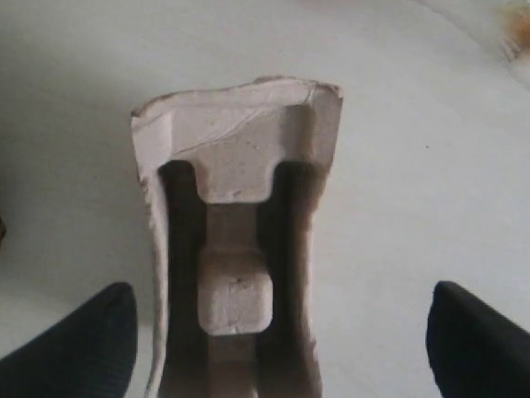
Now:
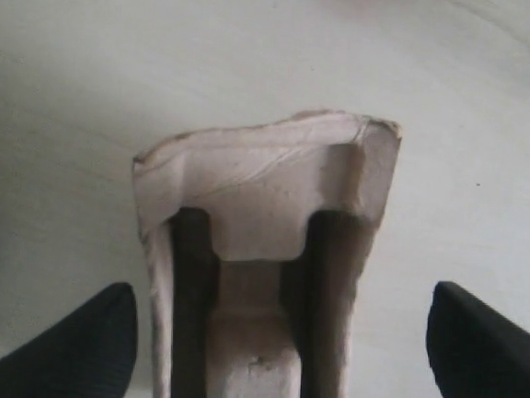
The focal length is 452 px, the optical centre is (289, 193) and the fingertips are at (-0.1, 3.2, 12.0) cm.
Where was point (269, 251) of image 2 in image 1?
[244, 195]
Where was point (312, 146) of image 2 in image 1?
[272, 107]
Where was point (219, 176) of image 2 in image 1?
[199, 132]
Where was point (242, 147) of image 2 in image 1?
[216, 107]
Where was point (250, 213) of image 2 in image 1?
[227, 163]
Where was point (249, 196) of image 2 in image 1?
[225, 150]
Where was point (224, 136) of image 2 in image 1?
[200, 97]
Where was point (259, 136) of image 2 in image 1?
[228, 98]
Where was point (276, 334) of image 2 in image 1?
[252, 262]
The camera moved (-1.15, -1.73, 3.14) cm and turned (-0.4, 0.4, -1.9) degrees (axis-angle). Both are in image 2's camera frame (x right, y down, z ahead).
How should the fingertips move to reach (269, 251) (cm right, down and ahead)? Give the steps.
Match in image 1: (244, 195)
Lens distortion: small
With the camera's turn undone = (244, 195) rotated by (0.4, -0.4, 1.9) degrees = (241, 190)
Disparity in y = 190 - 251 = -61 px
Pixels from centre = 190 - 193 = -3 px
Depth = (focal length * move down - pixels from centre * move ahead) / disparity = (452 * (-1.73) - (-3) * 3.14) / (-61) = (-781.96 - (-9.42)) / (-61) = -772.54 / (-61) = 12.7 cm
Right of the camera = (x - centre x) * depth / focal length = (269 - 289) * 12.7 / 452 = -0.6 cm
Down from the camera = (y - centre y) * depth / focal length = (251 - 193) * 12.7 / 452 = 1.6 cm
Offset = (right, down, depth) - fingertips = (-0.6, 1.6, 12.7) - (-0.1, 3.2, 12.0) = (-0.5, -1.6, 0.7) cm
If I closed now, would that point be between the fingertips? maybe
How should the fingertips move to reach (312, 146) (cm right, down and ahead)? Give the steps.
Match in image 1: (272, 107)
Lens distortion: small
With the camera's turn undone = (272, 107) rotated by (0.4, -0.4, 1.9) degrees = (272, 103)
Disparity in y = 103 - 146 = -43 px
Pixels from centre = 103 - 193 = -90 px
Depth = (focal length * move down - pixels from centre * move ahead) / disparity = (452 * (-1.73) - (-90) * 3.14) / (-43) = (-781.96 - (-282.6)) / (-43) = -499.36 / (-43) = 11.6 cm
Right of the camera = (x - centre x) * depth / focal length = (312 - 289) * 11.6 / 452 = 0.6 cm
Down from the camera = (y - centre y) * depth / focal length = (146 - 193) * 11.6 / 452 = -1.2 cm
Offset = (right, down, depth) - fingertips = (0.6, -1.2, 11.6) - (-0.1, 3.2, 12.0) = (0.7, -4.4, -0.4) cm
If I closed now, would that point be between the fingertips? no
